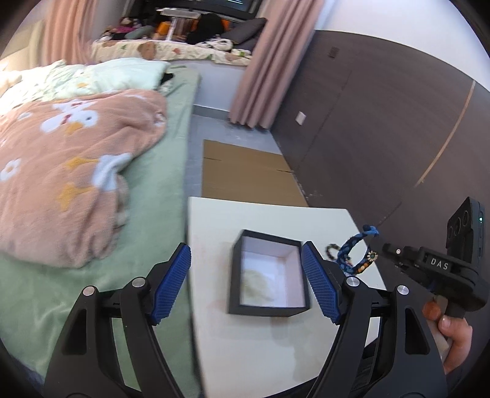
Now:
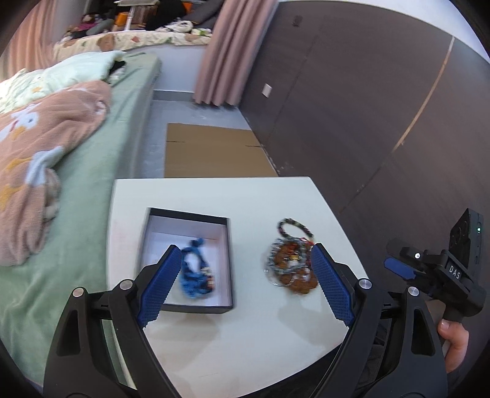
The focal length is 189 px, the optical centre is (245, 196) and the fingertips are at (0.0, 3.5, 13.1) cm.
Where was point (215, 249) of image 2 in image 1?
[283, 265]
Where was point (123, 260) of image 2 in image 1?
[206, 273]
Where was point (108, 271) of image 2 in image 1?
[192, 283]
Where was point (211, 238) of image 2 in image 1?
[280, 256]
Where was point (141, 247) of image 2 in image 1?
[233, 264]
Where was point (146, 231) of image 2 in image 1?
[240, 250]
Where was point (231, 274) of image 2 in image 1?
[306, 283]
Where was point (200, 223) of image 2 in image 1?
[280, 244]
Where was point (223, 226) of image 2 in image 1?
[297, 248]
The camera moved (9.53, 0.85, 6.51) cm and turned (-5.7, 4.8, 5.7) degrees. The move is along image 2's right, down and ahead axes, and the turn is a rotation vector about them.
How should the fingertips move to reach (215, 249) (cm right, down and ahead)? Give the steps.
Same point in image 1: (283, 265)
Lens distortion: too large to triangulate
Estimated depth ~ 26.9 cm
Right of the camera ~ -4.4 cm
Down from the camera ~ 7.8 cm
Offset = (right, down, depth) - fingertips = (-4.4, 7.8, 26.9) - (0.0, 3.5, 13.1) = (-4.4, 4.3, 13.8) cm
Between the fingers? no
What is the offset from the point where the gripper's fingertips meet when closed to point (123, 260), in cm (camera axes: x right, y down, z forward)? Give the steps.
Same point in image 1: (206, 273)
Lens distortion: too large to triangulate
Estimated depth ~ 20.8 cm
Right of the camera ~ -16.7 cm
Down from the camera ~ 8.7 cm
Offset = (right, down, depth) - fingertips = (-16.7, 8.7, 20.8) - (0.0, 3.5, 13.1) = (-16.7, 5.2, 7.7) cm
Between the fingers? no
